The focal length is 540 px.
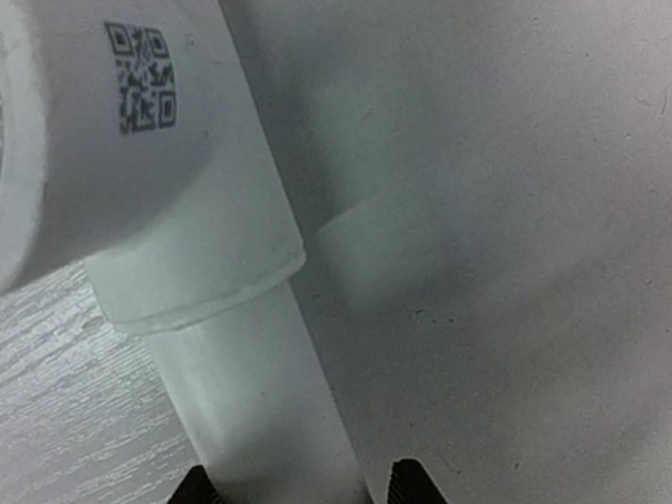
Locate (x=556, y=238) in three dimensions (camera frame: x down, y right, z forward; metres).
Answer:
(-0.002, 0.047, 0.108)

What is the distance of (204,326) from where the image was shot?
0.235 feet

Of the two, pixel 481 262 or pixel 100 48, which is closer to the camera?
pixel 100 48

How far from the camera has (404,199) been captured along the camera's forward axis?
0.103 meters

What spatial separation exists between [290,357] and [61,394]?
57 millimetres

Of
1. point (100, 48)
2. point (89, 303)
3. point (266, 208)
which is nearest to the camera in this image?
point (100, 48)

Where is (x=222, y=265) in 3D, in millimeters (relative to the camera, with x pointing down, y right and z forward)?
(2, -15, 69)

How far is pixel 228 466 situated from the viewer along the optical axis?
7.8 centimetres

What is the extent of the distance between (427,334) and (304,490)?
0.042 metres

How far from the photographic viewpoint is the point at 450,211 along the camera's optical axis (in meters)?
0.105

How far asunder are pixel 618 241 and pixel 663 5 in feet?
0.195

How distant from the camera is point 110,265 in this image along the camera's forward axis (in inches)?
2.64

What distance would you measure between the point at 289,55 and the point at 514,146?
4.9 cm

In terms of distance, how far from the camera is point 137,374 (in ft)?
0.333

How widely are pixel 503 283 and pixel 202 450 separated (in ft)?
0.222

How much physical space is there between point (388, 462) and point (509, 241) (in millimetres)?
54

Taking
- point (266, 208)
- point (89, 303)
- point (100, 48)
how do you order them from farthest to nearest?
point (89, 303) → point (266, 208) → point (100, 48)

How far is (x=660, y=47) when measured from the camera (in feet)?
0.347

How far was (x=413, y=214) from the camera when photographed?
0.341 feet

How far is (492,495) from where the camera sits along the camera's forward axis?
0.116 metres

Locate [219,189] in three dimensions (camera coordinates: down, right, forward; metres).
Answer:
(-0.008, -0.015, 0.068)
